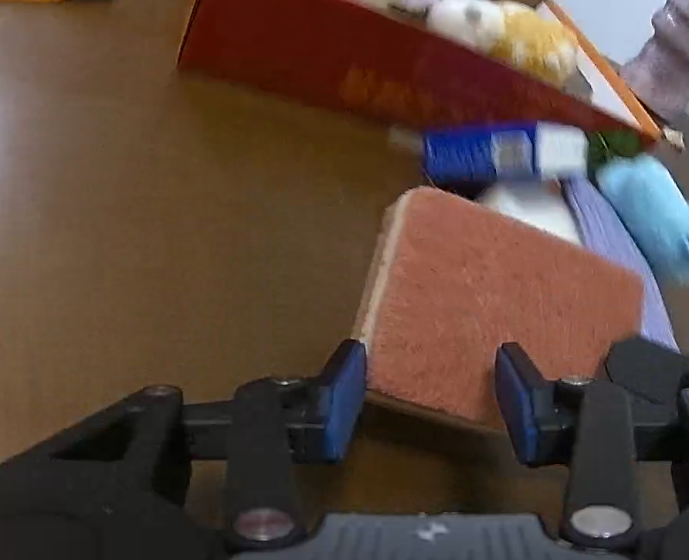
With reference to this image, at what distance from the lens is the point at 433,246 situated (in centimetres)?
15.8

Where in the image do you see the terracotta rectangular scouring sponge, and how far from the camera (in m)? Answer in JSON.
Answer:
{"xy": [500, 294], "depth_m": 0.158}

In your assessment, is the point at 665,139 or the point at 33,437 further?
the point at 665,139

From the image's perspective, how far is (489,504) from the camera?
20.2 cm

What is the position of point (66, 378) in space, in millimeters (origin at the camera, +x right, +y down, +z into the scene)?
(-87, 32, 162)

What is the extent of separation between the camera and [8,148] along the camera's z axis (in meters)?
0.199

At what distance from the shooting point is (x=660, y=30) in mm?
639

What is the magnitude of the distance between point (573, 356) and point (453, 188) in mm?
168

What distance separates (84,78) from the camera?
0.241 metres

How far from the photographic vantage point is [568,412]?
10.1cm

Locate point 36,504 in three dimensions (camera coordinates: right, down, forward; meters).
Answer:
(-0.041, 0.030, 0.064)

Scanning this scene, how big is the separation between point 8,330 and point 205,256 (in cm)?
8.2

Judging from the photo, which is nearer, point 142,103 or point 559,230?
point 142,103

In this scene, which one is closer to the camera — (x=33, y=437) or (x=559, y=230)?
(x=33, y=437)

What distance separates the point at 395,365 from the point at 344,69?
0.193 metres

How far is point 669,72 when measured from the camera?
25.54 inches

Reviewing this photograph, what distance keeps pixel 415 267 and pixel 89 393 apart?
0.106m

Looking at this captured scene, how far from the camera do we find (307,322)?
0.220 m
